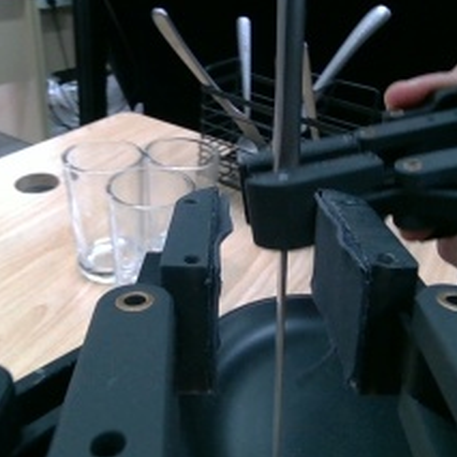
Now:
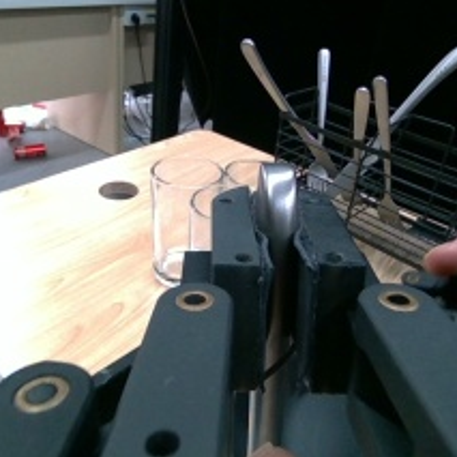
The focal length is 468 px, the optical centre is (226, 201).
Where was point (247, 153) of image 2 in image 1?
[174, 133]
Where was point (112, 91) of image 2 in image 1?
[33, 79]
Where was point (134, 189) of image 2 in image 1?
[54, 181]
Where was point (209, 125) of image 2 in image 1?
[139, 109]
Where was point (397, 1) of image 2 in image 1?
out of view
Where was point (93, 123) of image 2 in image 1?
[16, 115]
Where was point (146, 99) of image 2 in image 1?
[72, 86]
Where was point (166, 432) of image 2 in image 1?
on the gripper
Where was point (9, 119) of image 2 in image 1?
out of view
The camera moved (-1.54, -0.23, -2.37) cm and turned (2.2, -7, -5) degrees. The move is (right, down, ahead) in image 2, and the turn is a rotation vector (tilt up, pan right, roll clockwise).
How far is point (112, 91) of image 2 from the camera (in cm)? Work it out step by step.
In image 1: (33, 79)
Lens distortion: small
With the camera's turn undone = (33, 79) rotated by (-2.2, 7, 5) degrees = (108, 89)
Shift in x = 108 - 112 = -4 px, too small to triangulate
Estimated depth ~ 206.7 cm
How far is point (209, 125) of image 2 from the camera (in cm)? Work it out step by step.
In image 1: (139, 109)
Lens distortion: small
With the camera's turn undone = (139, 109) rotated by (-2.2, 7, 5) degrees = (205, 124)
Shift in x = 205 - 209 = -4 px, too small to triangulate
Estimated depth ~ 177.8 cm
